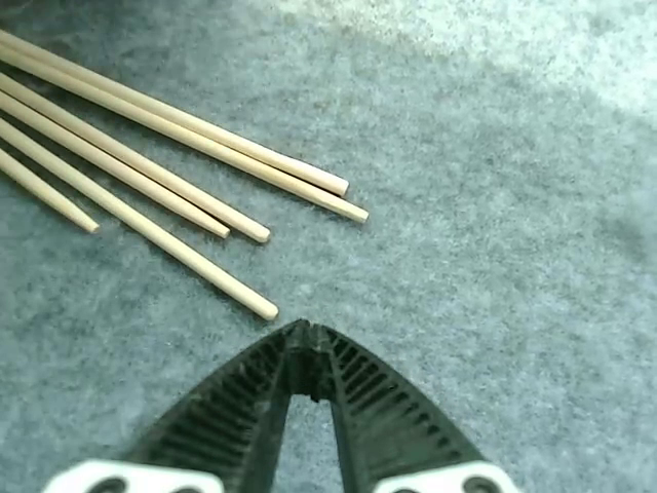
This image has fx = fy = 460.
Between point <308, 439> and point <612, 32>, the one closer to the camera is point <308, 439>.
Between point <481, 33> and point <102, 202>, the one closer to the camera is point <102, 202>.
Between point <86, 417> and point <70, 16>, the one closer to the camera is point <86, 417>.
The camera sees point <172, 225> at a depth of 16.9 cm.
